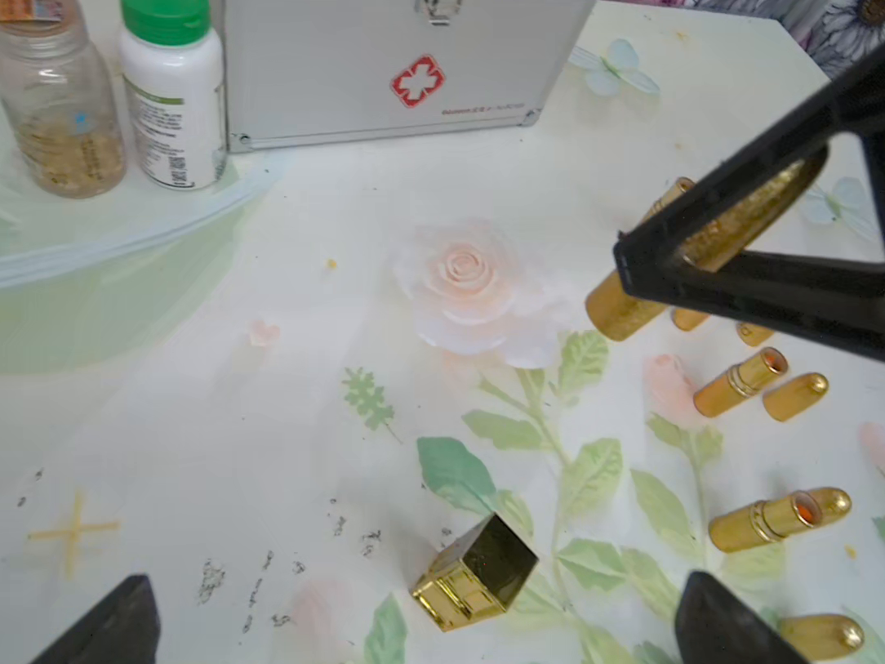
### Are my finger tips less than 27 centimeters off from the gold block at (470, 584)?
[a] No [b] Yes
b

